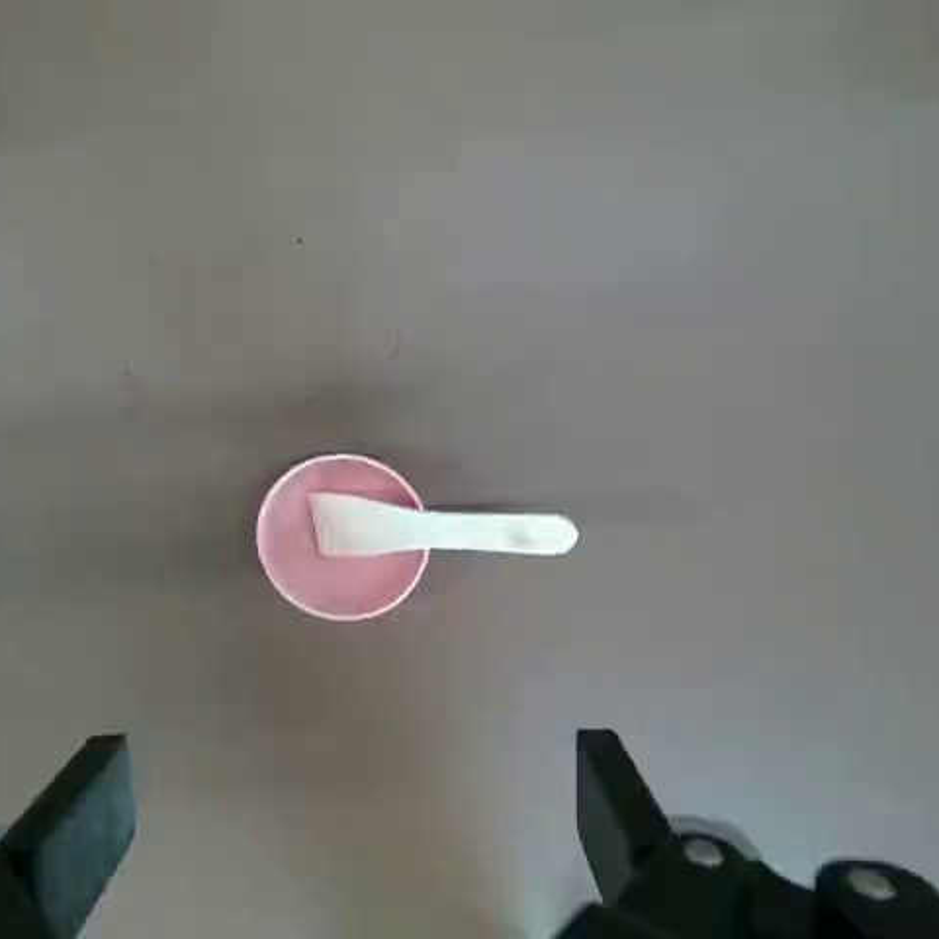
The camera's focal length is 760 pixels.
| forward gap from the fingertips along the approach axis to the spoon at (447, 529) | 348mm |
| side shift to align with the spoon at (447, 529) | Right by 37mm |
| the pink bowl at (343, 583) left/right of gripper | Left |
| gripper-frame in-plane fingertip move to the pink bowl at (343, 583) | Left by 36mm, then down by 74mm |
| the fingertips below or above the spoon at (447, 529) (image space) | Below |
